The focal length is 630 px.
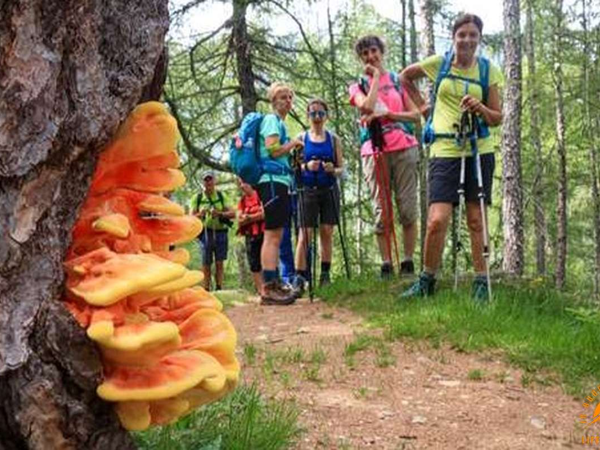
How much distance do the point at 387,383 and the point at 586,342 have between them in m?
1.82

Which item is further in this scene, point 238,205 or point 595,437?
point 238,205

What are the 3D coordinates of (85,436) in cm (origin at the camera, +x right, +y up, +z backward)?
(-64, -63, -184)

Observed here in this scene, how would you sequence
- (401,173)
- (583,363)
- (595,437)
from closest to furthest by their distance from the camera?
(595,437)
(583,363)
(401,173)

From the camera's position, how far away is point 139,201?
2163mm

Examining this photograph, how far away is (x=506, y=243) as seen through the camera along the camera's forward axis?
43.8ft

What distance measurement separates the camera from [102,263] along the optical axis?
1.89 meters

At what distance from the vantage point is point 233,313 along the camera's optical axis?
23.9ft

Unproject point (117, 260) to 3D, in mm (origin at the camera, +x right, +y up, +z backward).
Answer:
(-547, -107, -1857)

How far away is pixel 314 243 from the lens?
8511 mm

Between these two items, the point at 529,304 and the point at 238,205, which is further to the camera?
the point at 238,205

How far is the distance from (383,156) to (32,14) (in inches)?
247

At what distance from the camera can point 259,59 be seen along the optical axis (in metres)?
11.6

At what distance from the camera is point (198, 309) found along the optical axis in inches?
82.1

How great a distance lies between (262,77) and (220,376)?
34.4 feet

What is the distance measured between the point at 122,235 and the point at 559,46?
15.2m

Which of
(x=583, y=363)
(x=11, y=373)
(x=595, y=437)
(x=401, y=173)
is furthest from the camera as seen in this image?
(x=401, y=173)

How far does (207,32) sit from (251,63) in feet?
3.15

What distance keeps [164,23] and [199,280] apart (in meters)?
0.92

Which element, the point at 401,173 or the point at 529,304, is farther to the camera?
the point at 401,173

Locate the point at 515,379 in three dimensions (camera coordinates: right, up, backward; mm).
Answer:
(1535, -1102, -4566)

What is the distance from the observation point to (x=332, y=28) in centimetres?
2023

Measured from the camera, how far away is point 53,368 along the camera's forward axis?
5.72 ft
